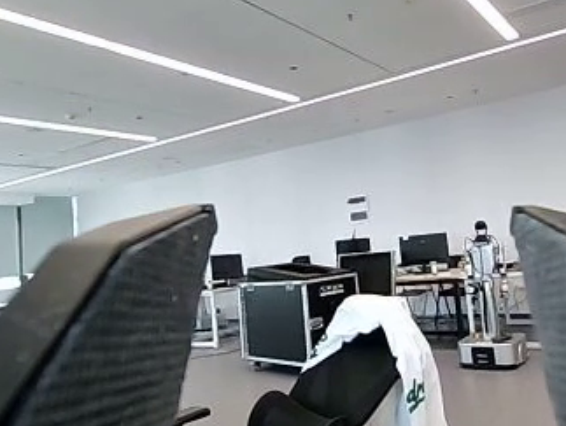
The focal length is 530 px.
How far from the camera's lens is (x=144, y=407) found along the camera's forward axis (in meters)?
0.08

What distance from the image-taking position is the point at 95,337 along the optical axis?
0.07 m

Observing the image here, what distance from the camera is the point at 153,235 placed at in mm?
78

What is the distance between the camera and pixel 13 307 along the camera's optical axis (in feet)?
0.22

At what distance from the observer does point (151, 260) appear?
7.7cm

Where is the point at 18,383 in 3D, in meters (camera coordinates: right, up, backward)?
(-0.026, -0.017, -0.059)

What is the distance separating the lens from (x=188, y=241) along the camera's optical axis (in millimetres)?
88

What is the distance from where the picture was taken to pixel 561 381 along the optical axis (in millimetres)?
74

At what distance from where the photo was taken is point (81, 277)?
70 mm

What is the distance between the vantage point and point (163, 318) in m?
0.08
